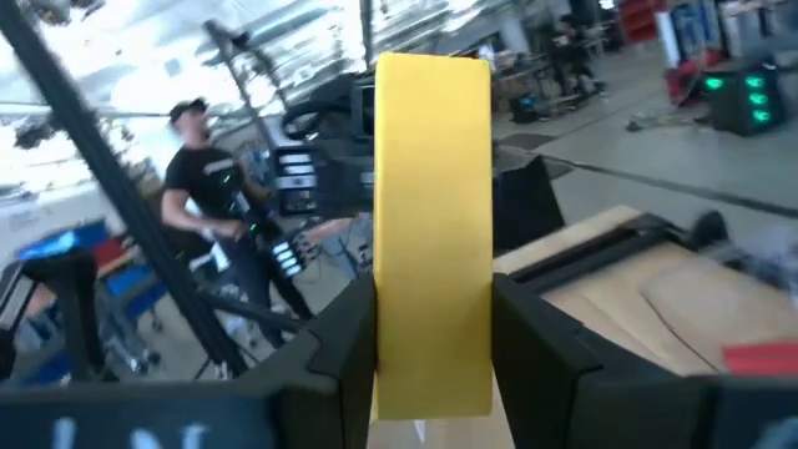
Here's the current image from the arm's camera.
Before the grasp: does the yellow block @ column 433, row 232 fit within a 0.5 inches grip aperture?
no

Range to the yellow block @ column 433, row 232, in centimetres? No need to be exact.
9 centimetres

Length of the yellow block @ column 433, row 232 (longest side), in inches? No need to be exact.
3 inches

